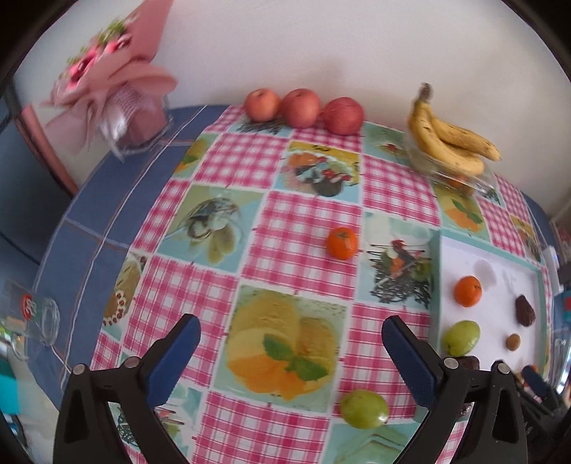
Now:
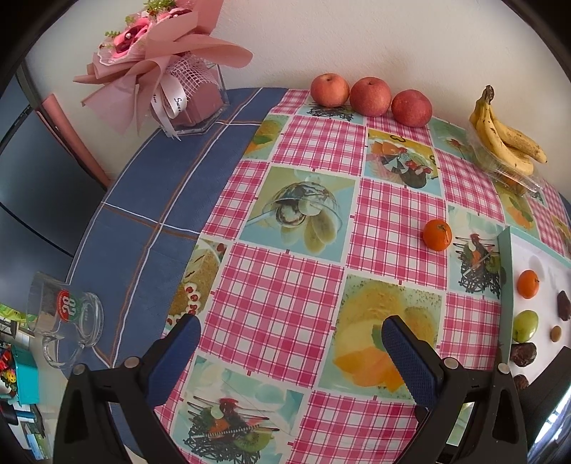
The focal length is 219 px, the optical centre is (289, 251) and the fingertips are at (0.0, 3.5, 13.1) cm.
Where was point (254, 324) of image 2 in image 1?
[162, 327]
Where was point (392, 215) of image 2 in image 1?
[296, 225]
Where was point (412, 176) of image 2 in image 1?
[326, 184]
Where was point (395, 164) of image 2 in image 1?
[309, 174]
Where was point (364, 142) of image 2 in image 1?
[281, 155]
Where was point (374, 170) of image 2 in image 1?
[286, 181]
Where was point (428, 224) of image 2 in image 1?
[331, 232]
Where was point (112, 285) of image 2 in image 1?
[66, 291]
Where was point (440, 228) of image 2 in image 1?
[340, 236]
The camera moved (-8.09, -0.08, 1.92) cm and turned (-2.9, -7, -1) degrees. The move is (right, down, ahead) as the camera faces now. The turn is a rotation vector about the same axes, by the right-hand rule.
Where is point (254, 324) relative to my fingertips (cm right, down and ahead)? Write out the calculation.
Match in image 1: (162, 327)
Lens distortion: too large to triangulate
Depth: about 20.2 cm
Right of the camera: about -3.3 cm
Down from the camera: about 7.1 cm
Offset = (right, down, depth) - fingertips = (-3.3, 7.1, 20.2) - (0.0, 3.5, 13.1) = (-3.3, 3.6, 7.1) cm
Between the fingers? no
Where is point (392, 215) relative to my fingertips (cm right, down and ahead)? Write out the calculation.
Match in image 1: (296, 225)
Lens distortion: too large to triangulate
Depth: about 23.6 cm
Right of the camera: about 12.2 cm
Down from the camera: about -4.3 cm
Offset = (right, down, depth) - fingertips = (12.2, -4.3, 23.6) - (0.0, 3.5, 13.1) = (12.2, -7.8, 10.5) cm
Between the fingers? no
